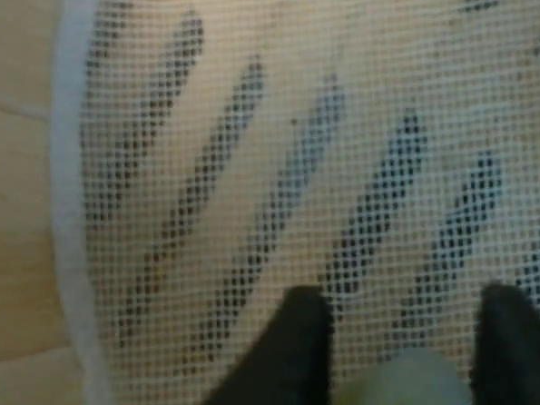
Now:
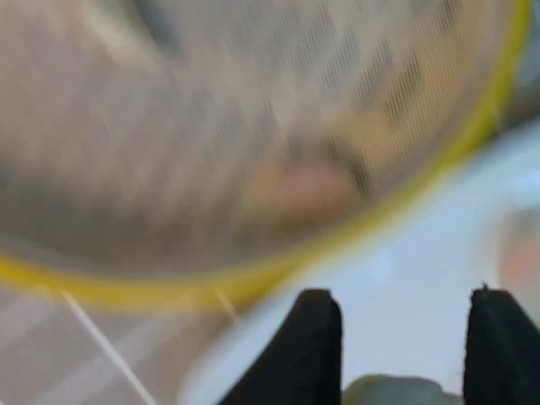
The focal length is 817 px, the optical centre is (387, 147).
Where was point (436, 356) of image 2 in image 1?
out of view
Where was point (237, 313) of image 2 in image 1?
out of view
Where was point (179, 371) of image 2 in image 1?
out of view
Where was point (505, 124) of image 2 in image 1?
out of view
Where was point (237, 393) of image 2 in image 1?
on the gripper
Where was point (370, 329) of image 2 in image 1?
out of view
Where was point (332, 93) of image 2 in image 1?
out of view
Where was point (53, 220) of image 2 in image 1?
out of view
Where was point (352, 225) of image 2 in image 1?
out of view
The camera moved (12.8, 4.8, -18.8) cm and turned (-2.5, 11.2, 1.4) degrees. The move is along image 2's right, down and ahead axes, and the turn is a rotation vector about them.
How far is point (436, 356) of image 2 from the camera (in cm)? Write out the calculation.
In image 1: out of view, so can't triangulate
Estimated depth ≈ 33.0 cm
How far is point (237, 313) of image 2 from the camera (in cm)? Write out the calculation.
In image 1: out of view, so can't triangulate
Estimated depth ≈ 33.3 cm
